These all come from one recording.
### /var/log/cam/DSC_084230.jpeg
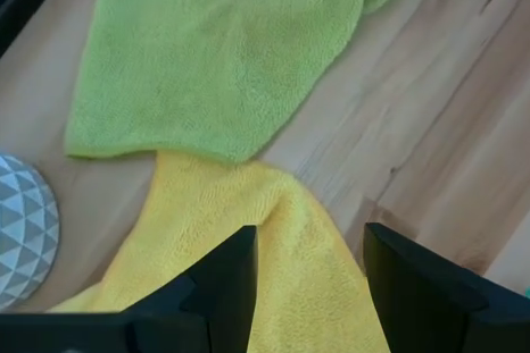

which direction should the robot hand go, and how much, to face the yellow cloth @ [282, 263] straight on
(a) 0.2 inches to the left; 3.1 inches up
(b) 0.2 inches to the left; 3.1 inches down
(b)
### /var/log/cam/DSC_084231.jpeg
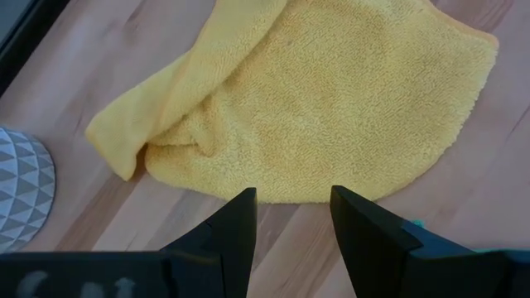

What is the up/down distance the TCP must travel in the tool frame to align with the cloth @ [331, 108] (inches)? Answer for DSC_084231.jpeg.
0.6 inches up
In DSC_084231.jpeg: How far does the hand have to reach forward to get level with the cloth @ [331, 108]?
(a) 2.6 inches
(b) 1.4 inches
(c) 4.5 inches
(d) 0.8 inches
(c)
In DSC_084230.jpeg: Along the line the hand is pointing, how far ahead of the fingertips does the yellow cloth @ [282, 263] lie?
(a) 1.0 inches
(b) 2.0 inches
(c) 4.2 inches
(c)
